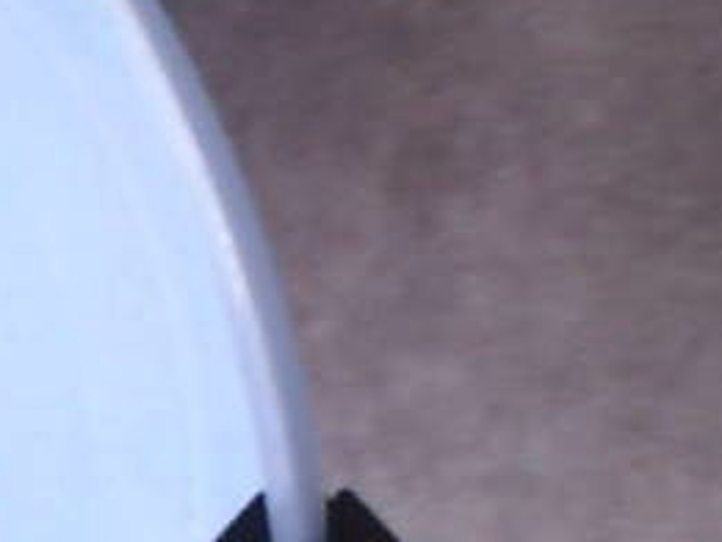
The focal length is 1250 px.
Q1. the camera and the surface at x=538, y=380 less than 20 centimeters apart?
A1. No

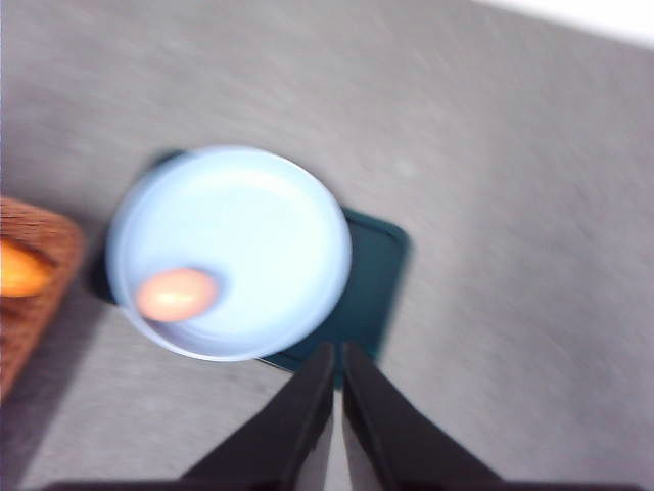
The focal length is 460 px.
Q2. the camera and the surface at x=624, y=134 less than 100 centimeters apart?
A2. Yes

